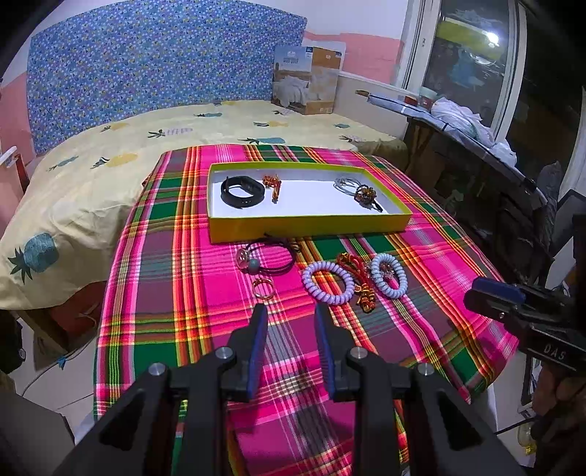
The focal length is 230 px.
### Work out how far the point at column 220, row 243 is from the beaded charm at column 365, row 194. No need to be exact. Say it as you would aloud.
Twenty-three centimetres

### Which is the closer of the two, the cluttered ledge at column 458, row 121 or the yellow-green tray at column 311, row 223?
The yellow-green tray

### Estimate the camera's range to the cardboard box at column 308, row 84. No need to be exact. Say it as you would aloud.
One hundred seventeen centimetres

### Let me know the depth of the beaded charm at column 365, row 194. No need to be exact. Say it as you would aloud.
Thirty-three centimetres

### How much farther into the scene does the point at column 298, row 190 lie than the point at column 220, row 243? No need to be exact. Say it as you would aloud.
Eleven centimetres

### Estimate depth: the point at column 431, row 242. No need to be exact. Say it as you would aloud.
Thirty-two centimetres

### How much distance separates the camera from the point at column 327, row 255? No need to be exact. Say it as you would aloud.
Twenty-five centimetres

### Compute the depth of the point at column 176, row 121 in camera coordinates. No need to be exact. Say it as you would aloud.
Eighty-nine centimetres

